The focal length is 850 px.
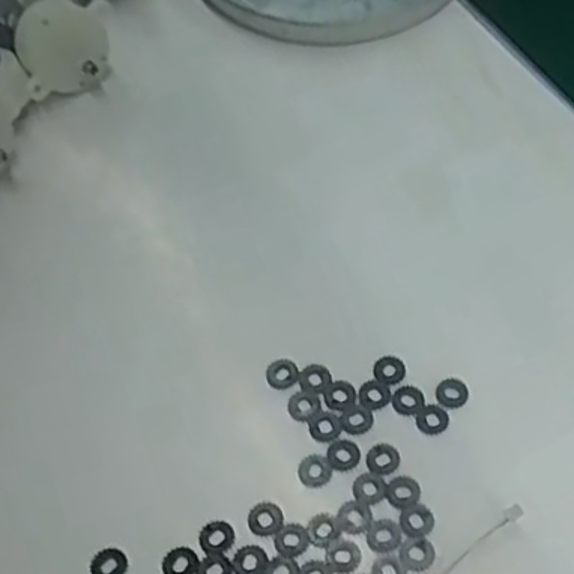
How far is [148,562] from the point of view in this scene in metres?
0.256

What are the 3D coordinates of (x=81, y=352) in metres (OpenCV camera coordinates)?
(-0.071, 0.024, 0.310)

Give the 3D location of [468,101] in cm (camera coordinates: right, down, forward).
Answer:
(7.2, -7.3, 33.7)

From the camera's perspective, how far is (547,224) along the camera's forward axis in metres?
0.308

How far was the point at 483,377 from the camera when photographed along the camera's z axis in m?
0.277

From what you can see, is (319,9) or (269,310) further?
(319,9)

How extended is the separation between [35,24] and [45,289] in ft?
0.322

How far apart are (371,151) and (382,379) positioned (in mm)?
98

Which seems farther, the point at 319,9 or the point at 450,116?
the point at 319,9

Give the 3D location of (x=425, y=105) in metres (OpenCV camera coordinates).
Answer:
(0.056, -0.071, 0.338)

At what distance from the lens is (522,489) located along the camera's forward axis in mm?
252

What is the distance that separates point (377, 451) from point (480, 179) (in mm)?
117

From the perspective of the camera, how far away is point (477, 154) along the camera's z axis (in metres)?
0.327

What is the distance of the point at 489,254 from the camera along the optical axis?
30.5cm

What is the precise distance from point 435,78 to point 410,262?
0.275ft

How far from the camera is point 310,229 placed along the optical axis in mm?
324

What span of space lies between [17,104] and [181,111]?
0.194ft

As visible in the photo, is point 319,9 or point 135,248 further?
point 319,9

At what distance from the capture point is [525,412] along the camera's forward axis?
0.883 feet

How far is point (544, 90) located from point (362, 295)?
123 mm

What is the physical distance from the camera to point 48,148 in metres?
0.349
